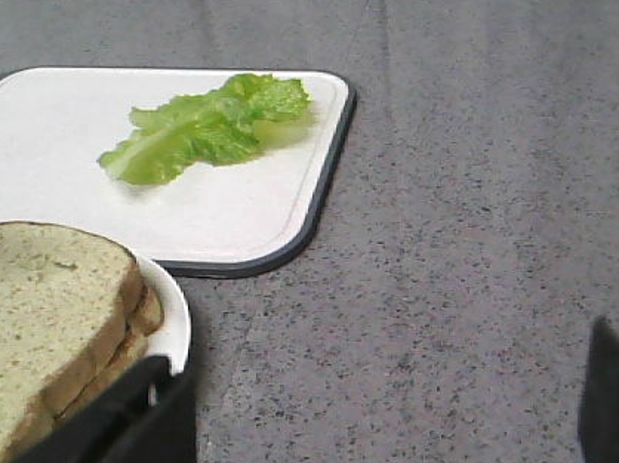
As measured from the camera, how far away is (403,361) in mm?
364

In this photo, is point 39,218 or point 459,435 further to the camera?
point 39,218

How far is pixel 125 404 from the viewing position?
0.320 feet

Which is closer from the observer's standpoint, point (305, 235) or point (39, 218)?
point (305, 235)

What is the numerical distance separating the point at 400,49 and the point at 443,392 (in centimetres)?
37.5

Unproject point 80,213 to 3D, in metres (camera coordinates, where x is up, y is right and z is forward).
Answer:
(0.012, -0.146, 0.482)

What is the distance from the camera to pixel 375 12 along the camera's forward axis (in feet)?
2.302

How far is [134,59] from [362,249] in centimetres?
34.5

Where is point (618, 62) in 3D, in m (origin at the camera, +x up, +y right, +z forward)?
(0.138, 0.252, 0.576)

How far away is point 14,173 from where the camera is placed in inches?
20.80

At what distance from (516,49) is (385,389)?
1.236ft

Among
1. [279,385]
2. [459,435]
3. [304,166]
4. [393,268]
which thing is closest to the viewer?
[459,435]

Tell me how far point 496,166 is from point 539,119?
0.070 meters

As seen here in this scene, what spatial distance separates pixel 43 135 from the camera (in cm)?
56.7

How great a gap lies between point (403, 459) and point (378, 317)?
8.6 cm

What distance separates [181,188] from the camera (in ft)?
1.616

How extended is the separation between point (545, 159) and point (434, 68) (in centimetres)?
15.6

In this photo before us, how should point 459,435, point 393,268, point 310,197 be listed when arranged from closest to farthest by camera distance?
point 459,435 → point 393,268 → point 310,197

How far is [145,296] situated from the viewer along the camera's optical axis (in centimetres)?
38.9

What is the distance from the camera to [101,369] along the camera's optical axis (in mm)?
352

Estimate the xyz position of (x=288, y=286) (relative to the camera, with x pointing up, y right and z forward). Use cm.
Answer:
(-3.1, -1.2, 41.6)

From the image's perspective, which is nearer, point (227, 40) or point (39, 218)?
point (39, 218)

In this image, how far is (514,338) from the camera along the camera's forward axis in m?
0.366
